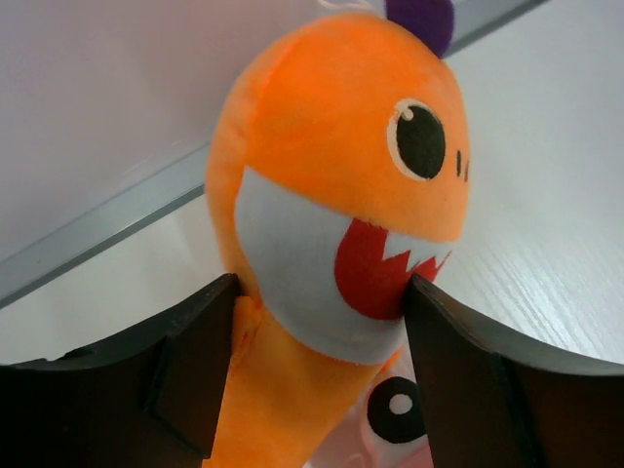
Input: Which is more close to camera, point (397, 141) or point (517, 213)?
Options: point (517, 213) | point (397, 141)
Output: point (397, 141)
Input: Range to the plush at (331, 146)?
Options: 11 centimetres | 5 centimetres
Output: 11 centimetres
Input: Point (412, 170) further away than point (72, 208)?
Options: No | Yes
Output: No
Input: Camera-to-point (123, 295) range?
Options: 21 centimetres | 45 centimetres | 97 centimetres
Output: 21 centimetres
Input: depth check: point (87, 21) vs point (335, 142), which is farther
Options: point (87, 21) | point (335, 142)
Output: point (87, 21)
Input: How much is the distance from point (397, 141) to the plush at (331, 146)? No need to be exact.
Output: 2 centimetres
